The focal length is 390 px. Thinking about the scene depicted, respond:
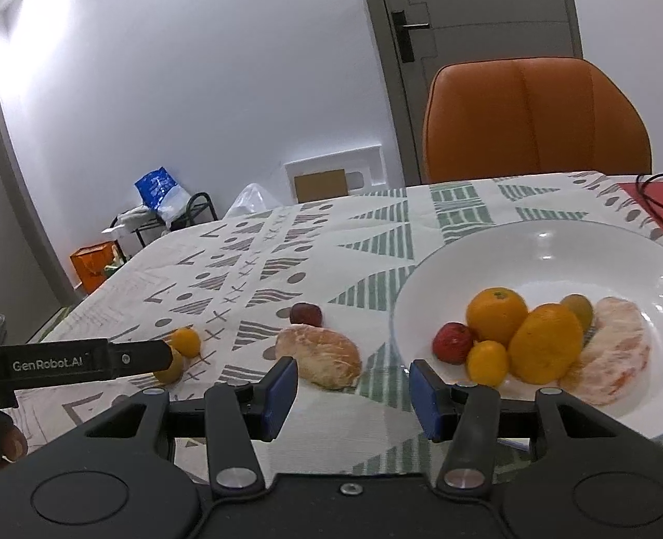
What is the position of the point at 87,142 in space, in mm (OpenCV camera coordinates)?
(-1513, -777, 1962)

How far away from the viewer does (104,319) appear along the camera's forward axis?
399 millimetres

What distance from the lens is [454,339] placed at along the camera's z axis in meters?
0.208

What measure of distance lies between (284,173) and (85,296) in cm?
184.5

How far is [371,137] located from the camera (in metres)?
1.661

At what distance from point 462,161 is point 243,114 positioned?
137.7 cm

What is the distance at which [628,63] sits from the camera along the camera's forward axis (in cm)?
88.5

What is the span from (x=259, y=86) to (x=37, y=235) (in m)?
1.884

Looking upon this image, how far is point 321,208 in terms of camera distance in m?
0.525

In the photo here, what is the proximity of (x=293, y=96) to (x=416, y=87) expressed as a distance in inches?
21.73

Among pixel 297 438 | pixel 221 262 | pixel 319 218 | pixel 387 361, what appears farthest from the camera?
pixel 319 218

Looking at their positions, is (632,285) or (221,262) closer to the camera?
(632,285)

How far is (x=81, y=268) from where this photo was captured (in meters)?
2.287

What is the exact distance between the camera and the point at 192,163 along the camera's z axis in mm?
1909

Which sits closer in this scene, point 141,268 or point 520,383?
point 520,383

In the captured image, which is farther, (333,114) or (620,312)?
(333,114)

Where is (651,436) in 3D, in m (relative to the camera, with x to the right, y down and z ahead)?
(0.126, 0.067, 0.104)

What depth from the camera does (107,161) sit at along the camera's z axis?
200.3 cm

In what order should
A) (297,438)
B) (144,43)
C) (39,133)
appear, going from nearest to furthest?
(297,438), (144,43), (39,133)

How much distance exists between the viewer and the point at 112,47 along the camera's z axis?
1.631 metres

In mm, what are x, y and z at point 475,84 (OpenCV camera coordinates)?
(273, -359, 651)

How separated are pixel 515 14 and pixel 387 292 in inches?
62.64

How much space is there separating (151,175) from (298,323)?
1886 millimetres
